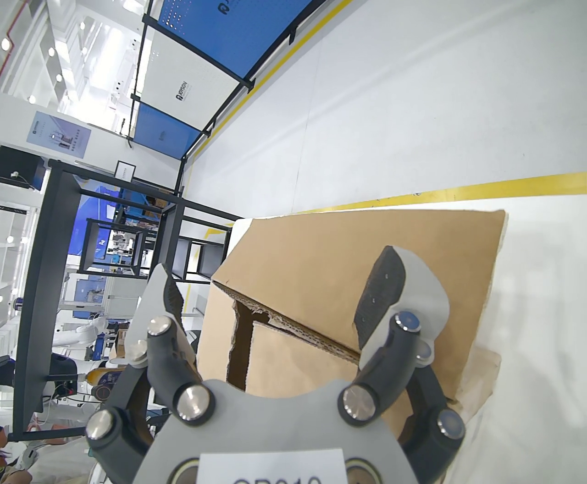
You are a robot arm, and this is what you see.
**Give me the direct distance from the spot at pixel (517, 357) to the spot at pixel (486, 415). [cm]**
6.0 centimetres

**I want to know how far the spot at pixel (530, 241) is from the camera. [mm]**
179 millimetres

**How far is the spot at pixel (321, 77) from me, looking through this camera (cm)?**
160.5 centimetres

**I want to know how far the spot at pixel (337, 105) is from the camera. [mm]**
1397 millimetres

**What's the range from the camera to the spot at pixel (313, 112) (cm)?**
157.6 centimetres

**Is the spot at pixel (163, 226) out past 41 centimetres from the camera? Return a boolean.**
True

